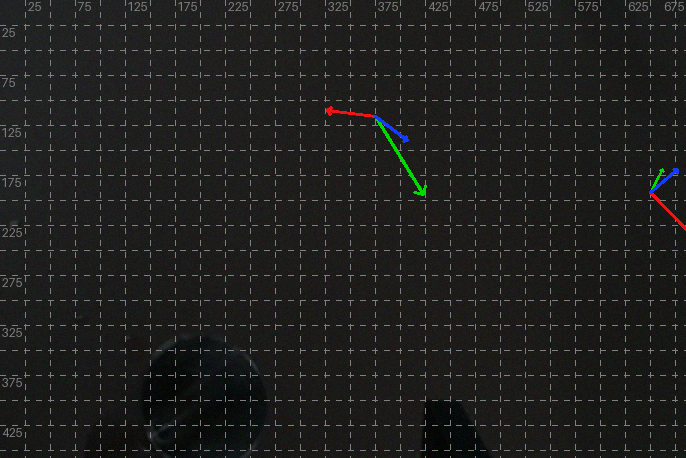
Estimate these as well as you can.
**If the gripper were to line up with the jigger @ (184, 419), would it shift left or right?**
left

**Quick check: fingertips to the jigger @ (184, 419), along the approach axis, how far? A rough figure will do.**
89 mm

